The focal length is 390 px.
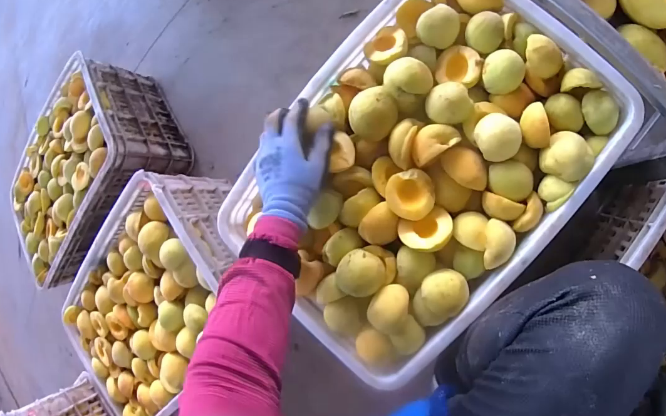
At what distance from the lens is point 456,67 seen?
45.7cm

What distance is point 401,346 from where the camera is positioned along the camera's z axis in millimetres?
470

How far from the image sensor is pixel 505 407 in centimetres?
27.1

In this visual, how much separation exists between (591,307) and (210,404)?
1.017ft

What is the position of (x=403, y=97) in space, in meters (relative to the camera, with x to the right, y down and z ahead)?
(0.084, -0.139, 0.463)

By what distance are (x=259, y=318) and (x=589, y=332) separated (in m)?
0.29

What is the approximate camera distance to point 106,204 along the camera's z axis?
0.76m

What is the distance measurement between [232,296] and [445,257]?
27.1 centimetres

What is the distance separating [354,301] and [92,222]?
0.66 metres

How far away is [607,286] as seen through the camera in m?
0.24

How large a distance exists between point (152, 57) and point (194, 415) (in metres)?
1.01

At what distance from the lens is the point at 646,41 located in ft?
0.74

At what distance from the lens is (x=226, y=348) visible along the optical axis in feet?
1.05

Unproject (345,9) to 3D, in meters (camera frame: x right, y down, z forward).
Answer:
(0.010, -0.437, 0.769)

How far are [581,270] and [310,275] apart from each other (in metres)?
0.34

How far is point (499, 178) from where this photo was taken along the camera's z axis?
1.408 ft

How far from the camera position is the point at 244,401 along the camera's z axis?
11.26 inches

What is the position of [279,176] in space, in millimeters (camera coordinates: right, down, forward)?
(-63, -36, 443)
